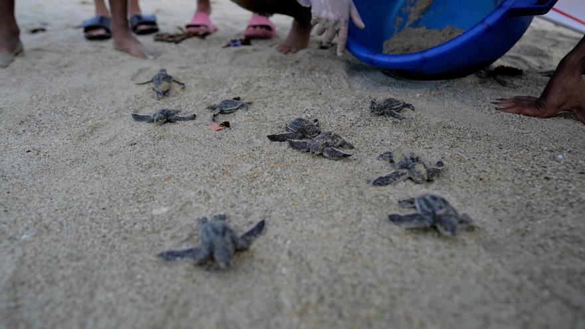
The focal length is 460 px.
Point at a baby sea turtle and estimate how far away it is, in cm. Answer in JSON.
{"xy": [217, 242], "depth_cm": 42.8}
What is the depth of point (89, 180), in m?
0.556
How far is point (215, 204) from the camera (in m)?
0.508
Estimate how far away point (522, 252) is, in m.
0.427
